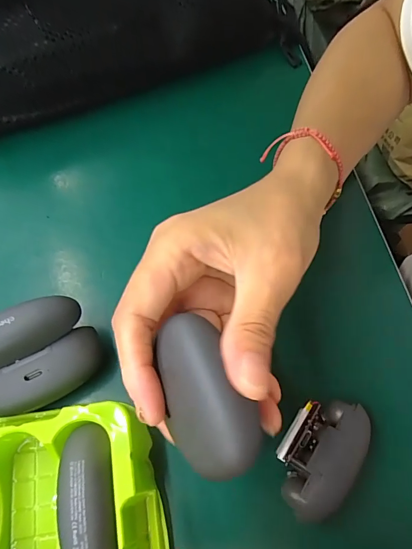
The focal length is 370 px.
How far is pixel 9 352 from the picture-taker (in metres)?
0.19

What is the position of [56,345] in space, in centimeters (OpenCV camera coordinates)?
(-7.9, 4.0, 20.0)

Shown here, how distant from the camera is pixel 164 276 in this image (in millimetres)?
158

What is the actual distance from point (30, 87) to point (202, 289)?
0.20 m

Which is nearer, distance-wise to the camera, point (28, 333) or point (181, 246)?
point (181, 246)

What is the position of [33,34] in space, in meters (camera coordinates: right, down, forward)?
(-0.113, -0.157, 0.267)

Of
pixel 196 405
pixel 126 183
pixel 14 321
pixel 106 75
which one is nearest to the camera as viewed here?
pixel 196 405

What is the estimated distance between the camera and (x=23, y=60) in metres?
0.27

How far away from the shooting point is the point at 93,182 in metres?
0.37

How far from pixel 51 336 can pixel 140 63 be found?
0.23m

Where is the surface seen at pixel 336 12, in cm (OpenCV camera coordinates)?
(32.9, -63.9, 95.0)

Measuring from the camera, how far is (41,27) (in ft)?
0.88

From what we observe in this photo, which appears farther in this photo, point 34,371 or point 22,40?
point 22,40

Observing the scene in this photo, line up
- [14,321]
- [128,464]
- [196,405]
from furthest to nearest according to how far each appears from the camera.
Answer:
1. [14,321]
2. [128,464]
3. [196,405]

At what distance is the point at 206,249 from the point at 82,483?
0.385 ft

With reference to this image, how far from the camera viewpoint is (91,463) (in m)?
0.17

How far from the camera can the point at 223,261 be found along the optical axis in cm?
16.4

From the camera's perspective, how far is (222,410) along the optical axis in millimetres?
134

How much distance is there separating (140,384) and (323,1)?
1150 mm

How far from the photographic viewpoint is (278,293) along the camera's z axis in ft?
0.48

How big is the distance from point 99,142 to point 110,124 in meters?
0.02

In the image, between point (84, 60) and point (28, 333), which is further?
point (84, 60)

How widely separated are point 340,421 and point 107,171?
305mm
